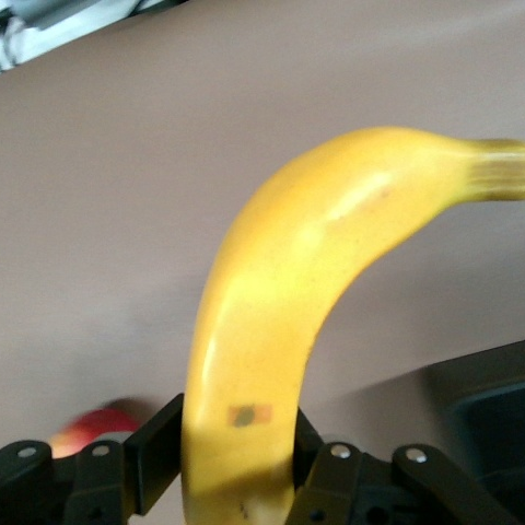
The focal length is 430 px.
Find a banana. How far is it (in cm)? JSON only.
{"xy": [352, 197], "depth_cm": 11.4}
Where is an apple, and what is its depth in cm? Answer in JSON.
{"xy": [100, 421], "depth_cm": 32.3}
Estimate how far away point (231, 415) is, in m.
0.115
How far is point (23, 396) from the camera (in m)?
0.375
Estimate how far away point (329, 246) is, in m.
0.113
